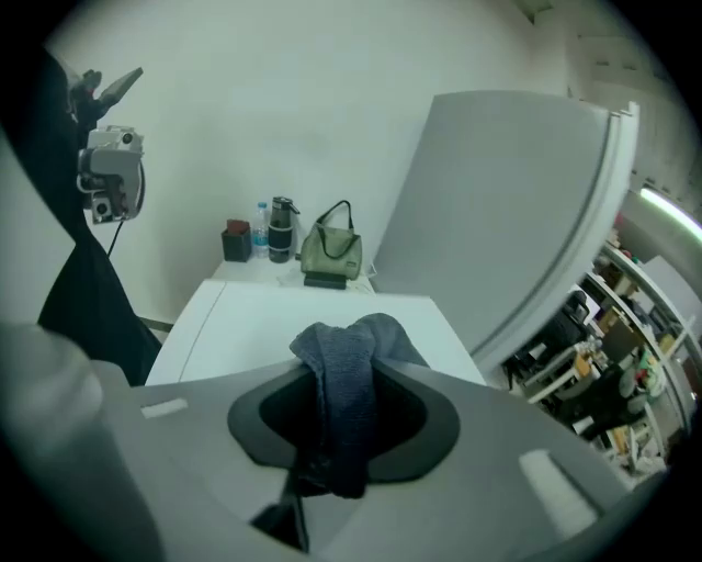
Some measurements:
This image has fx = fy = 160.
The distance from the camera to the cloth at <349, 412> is 0.081 meters.
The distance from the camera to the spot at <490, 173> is 0.279 meters.
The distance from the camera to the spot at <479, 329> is 0.349 meters.
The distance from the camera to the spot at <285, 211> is 0.526 meters.
